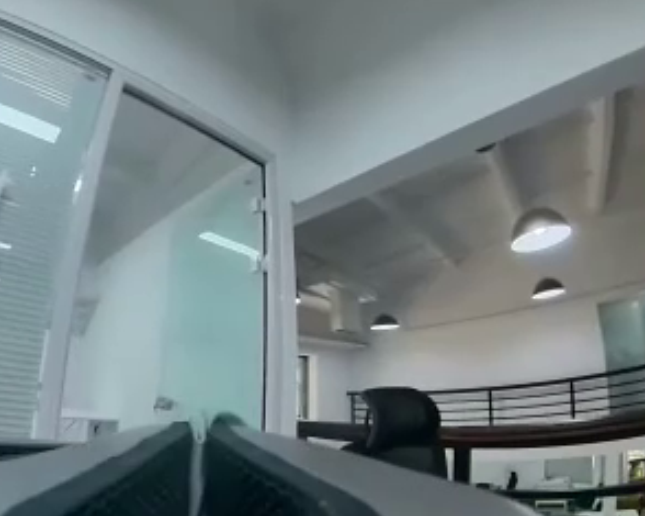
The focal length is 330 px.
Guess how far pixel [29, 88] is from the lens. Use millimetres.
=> Approximately 760 millimetres.
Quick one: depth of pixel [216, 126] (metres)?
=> Approximately 1.478 metres.
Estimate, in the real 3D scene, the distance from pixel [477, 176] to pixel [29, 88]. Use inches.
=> Approximately 179.4 inches.
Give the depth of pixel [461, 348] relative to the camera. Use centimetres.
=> Approximately 601.8 centimetres.
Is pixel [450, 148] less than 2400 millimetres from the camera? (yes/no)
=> Yes.
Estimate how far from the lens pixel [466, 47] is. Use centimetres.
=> Approximately 148.7 centimetres.
